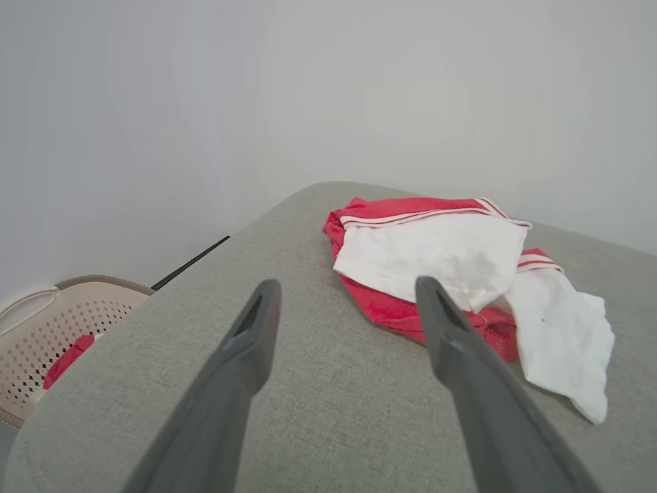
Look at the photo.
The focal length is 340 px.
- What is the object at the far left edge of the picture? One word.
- Basket
- Could you check if the garment at 454,274 is closer to the camera than 200mm?
- no
- Distance from camera: which is greater, the surface at 502,270 or the basket at 31,336? Answer in a sentence.
- In terms of distance to the camera, between the surface at 502,270 and the basket at 31,336 the larger belongs to the basket at 31,336.
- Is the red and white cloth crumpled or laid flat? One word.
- Crumpled
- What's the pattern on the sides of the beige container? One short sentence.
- It's perforated with rows of small holes.
